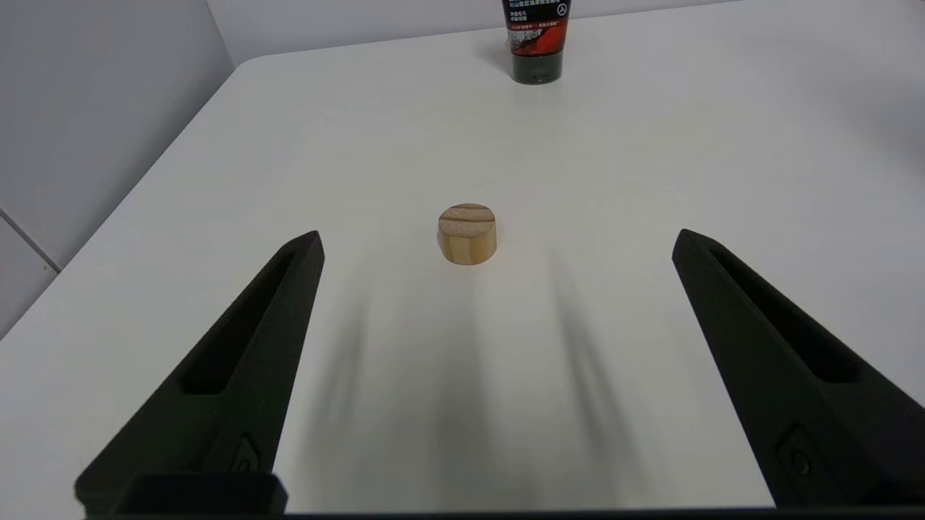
What's the minimum gripper opening that fits around the wooden block?
A) 5 millimeters
B) 30 millimeters
C) 9 millimeters
D) 17 millimeters
B
